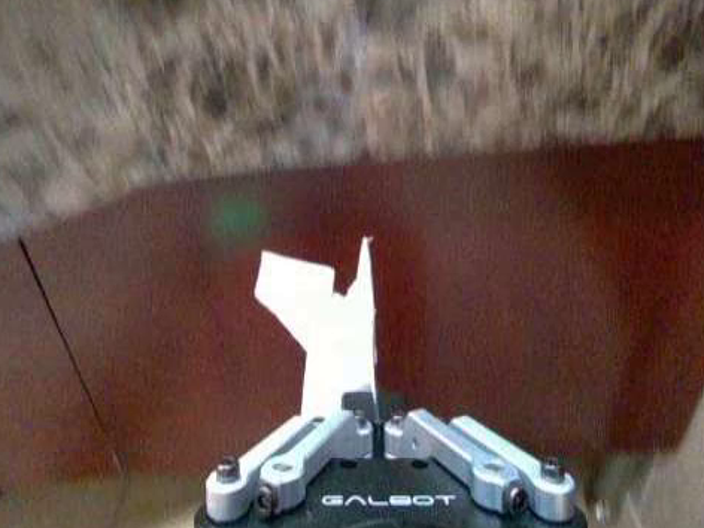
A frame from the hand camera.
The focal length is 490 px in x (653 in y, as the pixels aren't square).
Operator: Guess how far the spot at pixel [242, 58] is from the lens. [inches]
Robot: About 14.4 in from the camera.
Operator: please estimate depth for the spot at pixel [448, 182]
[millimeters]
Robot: 463 mm or so.
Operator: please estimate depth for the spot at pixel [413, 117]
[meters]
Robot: About 0.392 m from the camera.
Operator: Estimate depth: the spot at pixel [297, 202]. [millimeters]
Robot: 473 mm.
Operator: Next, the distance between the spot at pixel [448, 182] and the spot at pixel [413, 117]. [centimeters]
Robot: Roughly 8.7 cm.
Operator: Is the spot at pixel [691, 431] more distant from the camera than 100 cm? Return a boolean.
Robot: false
